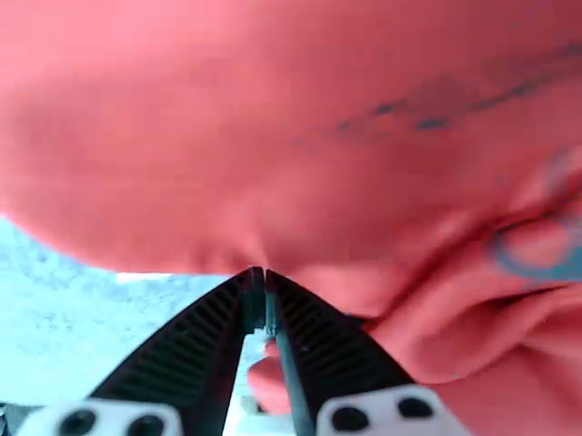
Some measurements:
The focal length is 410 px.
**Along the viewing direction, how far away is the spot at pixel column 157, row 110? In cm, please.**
11.2 cm

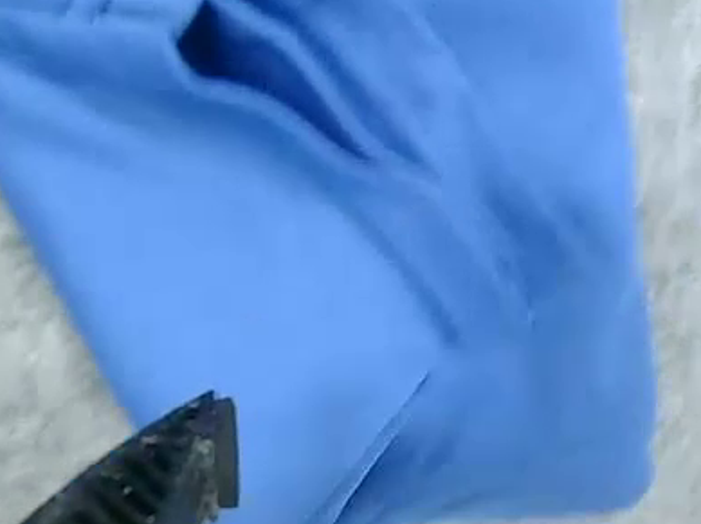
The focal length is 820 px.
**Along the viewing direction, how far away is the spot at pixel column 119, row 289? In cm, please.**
17.5 cm

